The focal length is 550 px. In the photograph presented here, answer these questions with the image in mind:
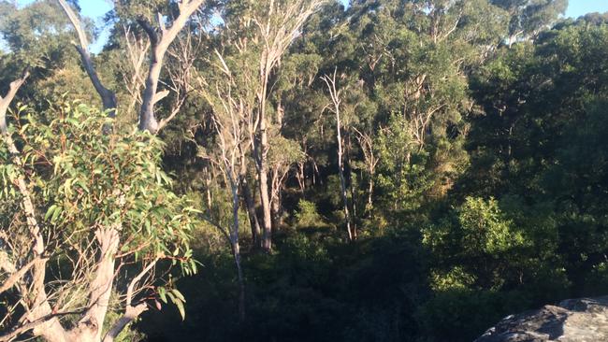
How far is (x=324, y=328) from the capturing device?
16531mm

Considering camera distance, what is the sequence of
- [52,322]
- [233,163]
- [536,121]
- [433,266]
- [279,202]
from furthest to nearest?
[279,202], [233,163], [536,121], [433,266], [52,322]

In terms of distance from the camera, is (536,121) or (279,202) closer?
(536,121)

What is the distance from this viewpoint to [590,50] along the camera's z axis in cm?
1456

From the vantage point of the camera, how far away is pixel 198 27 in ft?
69.2

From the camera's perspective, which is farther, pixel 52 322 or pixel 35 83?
pixel 35 83

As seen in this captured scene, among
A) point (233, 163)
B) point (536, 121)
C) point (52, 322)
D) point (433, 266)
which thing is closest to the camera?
point (52, 322)

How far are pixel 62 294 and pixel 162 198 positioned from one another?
1331mm

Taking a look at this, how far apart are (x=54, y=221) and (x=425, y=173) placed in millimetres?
16799

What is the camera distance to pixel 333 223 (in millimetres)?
23891

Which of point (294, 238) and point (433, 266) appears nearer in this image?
point (433, 266)

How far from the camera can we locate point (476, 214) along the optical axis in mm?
11305

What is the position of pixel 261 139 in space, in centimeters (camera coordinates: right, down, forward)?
(-159, -117, 2069)

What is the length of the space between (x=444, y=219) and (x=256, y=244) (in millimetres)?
12422

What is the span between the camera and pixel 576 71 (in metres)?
14.7

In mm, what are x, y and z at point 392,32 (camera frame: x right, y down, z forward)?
(3987, -6265, 24969)

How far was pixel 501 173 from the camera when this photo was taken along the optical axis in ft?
51.1

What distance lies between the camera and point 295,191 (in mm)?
28859

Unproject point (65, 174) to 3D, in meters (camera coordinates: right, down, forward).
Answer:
(-1.90, 0.03, 4.43)

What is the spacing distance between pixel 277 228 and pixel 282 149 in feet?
15.0

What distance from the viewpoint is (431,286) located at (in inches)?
474

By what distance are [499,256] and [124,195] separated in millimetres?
8840

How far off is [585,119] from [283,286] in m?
9.95
